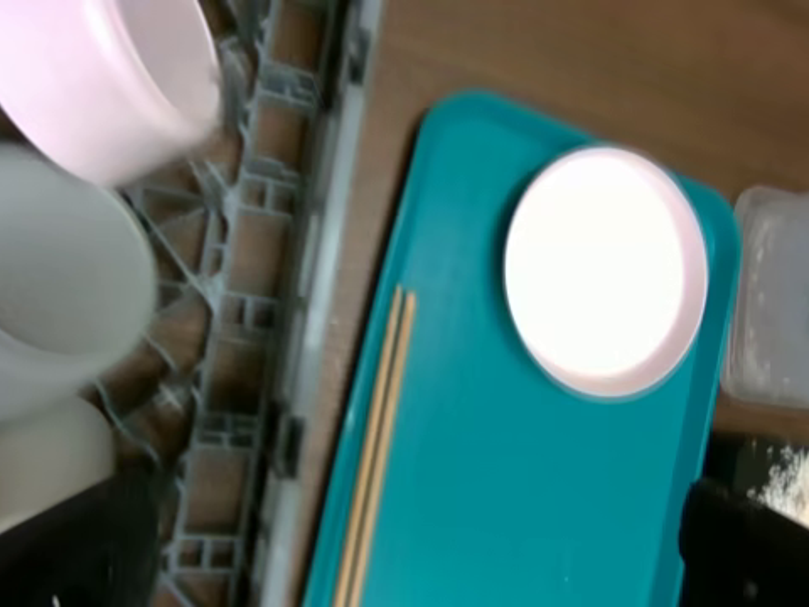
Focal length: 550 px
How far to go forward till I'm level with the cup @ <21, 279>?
0.115 m
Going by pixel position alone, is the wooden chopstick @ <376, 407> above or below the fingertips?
Above
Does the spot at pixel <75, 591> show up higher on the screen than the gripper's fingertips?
No
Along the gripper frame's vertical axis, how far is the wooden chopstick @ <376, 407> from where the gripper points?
Down: 0.149 m
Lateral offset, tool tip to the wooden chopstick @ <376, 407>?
Left: 0.030 m
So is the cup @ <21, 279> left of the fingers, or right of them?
Left
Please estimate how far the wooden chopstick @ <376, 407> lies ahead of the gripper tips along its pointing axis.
0.227 m
